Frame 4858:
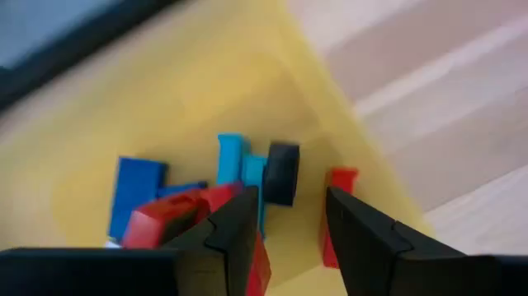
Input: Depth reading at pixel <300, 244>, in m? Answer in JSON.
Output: {"result_m": 0.199}
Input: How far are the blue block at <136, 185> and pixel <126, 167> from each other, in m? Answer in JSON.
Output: {"result_m": 0.016}
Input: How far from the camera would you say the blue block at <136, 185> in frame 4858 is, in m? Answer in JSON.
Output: {"result_m": 0.201}
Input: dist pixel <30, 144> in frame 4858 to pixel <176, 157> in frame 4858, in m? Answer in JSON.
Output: {"result_m": 0.139}
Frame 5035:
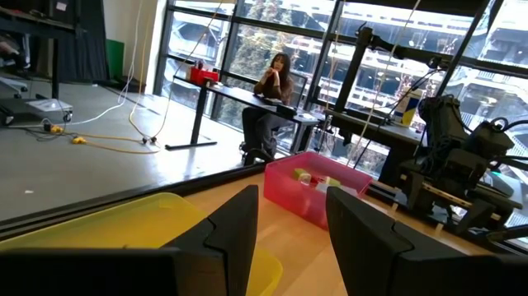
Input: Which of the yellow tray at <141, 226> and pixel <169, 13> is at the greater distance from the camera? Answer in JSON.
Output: {"result": "pixel <169, 13>"}
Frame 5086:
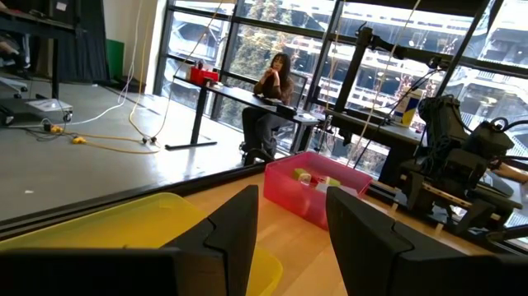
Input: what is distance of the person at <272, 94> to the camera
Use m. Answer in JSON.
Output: {"result_m": 2.592}
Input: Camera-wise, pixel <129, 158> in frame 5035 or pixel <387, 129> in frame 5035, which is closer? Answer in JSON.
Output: {"result": "pixel <387, 129> in frame 5035"}
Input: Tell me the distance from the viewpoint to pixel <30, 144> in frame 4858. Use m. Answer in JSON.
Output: {"result_m": 0.236}
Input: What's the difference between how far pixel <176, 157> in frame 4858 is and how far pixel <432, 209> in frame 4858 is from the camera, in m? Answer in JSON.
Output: {"result_m": 0.029}
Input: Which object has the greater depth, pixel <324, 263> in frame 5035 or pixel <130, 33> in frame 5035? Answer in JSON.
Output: {"result": "pixel <130, 33> in frame 5035"}
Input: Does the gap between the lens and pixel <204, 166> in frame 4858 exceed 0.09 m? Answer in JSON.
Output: {"result": true}
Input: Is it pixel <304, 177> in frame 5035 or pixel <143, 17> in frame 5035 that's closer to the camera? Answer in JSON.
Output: {"result": "pixel <304, 177> in frame 5035"}
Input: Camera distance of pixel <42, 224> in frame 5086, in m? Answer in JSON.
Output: {"result_m": 0.307}
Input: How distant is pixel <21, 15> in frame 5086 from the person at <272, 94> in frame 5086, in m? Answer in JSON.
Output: {"result_m": 2.333}
